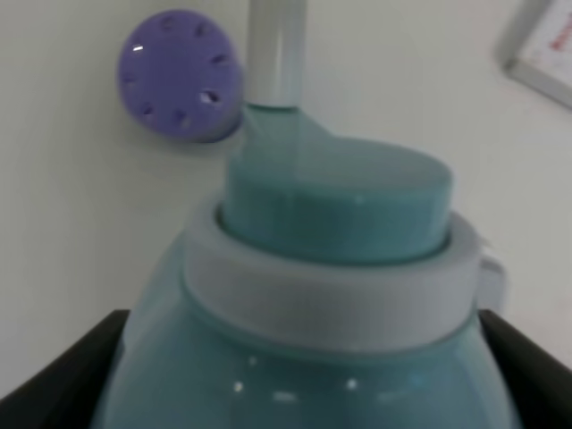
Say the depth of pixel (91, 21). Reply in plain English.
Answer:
That's 39.9 centimetres.
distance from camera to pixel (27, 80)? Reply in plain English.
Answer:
The camera is 40.6 centimetres from pixel (27, 80).
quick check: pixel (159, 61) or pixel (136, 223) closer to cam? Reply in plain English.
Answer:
Pixel (159, 61) is closer to the camera.
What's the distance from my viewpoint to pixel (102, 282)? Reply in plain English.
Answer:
Depth: 38.6 centimetres.
